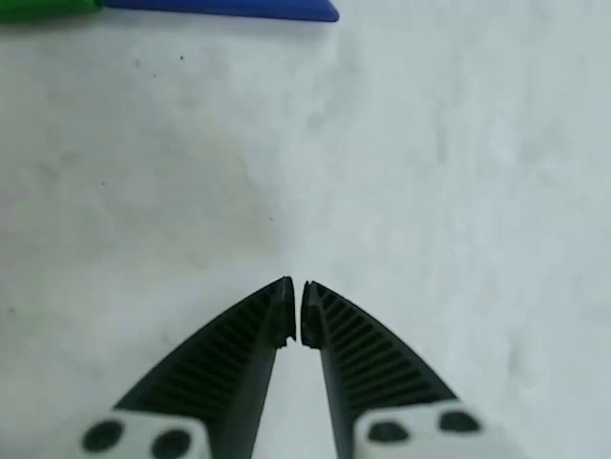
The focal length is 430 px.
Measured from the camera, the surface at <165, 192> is 142 mm away.
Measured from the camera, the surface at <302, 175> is 142 mm away.
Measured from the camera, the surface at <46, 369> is 157 mm away.
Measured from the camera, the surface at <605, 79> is 139 mm away.
